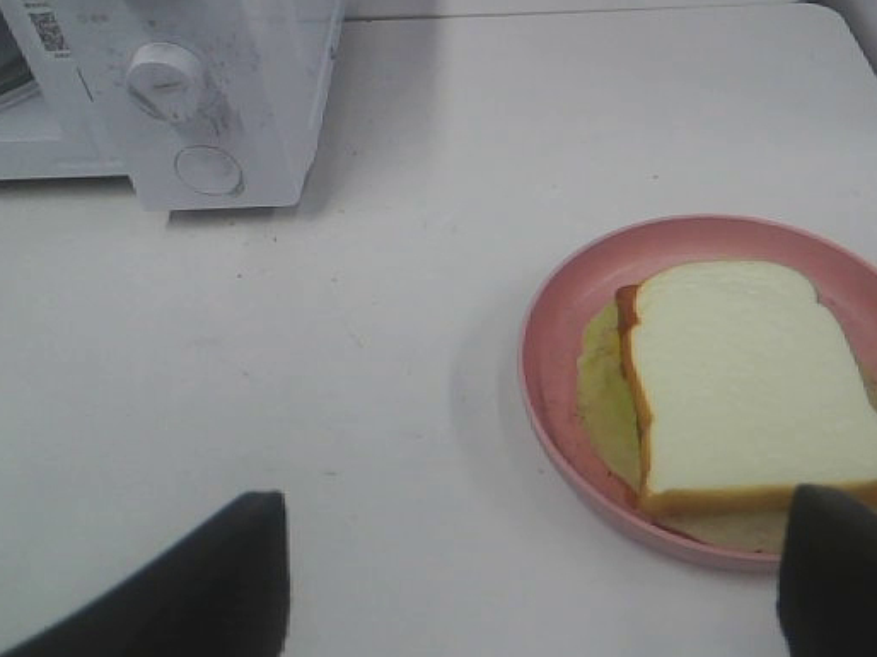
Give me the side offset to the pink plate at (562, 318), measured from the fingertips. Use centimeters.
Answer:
right 2.1 cm
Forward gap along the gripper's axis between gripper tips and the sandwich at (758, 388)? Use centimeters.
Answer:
approx. 24.0 cm
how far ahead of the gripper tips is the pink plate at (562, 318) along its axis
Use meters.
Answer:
approx. 0.320 m
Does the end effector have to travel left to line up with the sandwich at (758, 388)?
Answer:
nope
